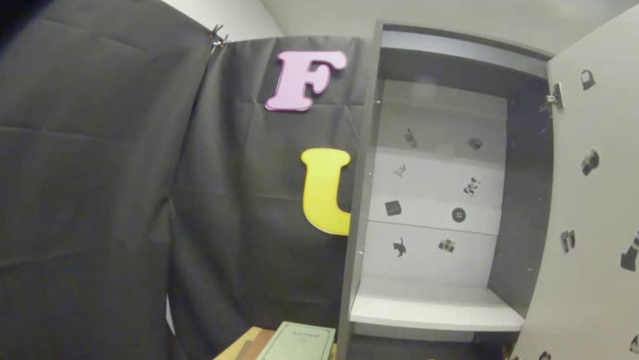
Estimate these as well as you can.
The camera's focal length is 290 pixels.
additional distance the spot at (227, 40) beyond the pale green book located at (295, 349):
31 inches
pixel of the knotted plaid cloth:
not found
